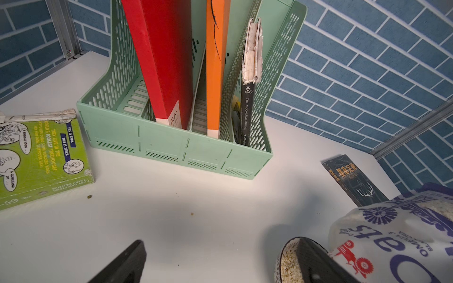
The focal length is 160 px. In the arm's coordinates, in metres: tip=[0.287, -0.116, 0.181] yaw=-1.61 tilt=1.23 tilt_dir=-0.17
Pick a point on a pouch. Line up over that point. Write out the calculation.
Pouch: pixel (392, 235)
Where the gripper would land: (175, 277)
Offset right in the image ≈ 0.191 m
Offset up in the image ≈ 0.025 m
Image right, in the arm's axes = (cos(yaw), sin(yaw)) = (cos(-1.61), sin(-1.61)) = (-0.039, -0.999)
Image up, in the arm's axes = (-sin(yaw), cos(yaw)) = (0.999, -0.039)
Move = offset right × image right + offset up × image up = 0.191 × (-0.039, -0.999) + 0.025 × (0.999, -0.039) = (0.018, -0.192) m
New position = tip + move = (0.287, -0.116) + (0.018, -0.192) = (0.305, -0.308) m
Length of the move = √(0.018² + (-0.192)²) = 0.193 m
Lined up before moving (within 0.02 m)? 0.193 ≥ 0.02, so no
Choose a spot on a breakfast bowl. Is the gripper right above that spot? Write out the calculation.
Breakfast bowl: pixel (281, 258)
Where the gripper would land: (175, 277)
Offset right in the image ≈ 0.132 m
Offset up in the image ≈ 0.018 m
Image right, in the arm's axes = (cos(yaw), sin(yaw)) = (cos(-1.61), sin(-1.61)) = (-0.039, -0.999)
Image up, in the arm's axes = (-sin(yaw), cos(yaw)) = (0.999, -0.039)
Move = offset right × image right + offset up × image up = 0.132 × (-0.039, -0.999) + 0.018 × (0.999, -0.039) = (0.013, -0.133) m
New position = tip + move = (0.287, -0.116) + (0.013, -0.133) = (0.300, -0.249) m
Length of the move = √(0.013² + (-0.133)²) = 0.134 m
Lined up (within 0.02 m)? 0.134 ≥ 0.02, so no
